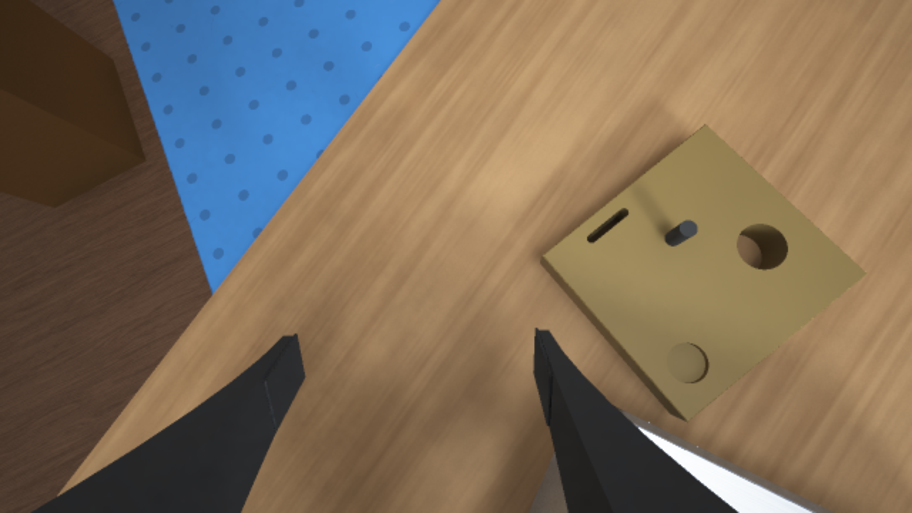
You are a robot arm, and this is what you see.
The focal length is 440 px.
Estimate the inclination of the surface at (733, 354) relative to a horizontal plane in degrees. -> 0 deg
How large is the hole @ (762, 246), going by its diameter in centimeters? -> 2.2 centimetres
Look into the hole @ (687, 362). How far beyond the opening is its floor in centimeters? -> 0.4 centimetres
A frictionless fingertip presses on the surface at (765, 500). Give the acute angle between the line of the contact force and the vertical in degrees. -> 0 deg
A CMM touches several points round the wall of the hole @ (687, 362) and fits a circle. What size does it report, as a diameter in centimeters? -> 1.8 centimetres
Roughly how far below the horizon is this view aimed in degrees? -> 77 deg
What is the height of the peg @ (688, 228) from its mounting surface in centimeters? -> 1.9 centimetres
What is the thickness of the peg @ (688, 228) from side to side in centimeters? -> 0.8 centimetres
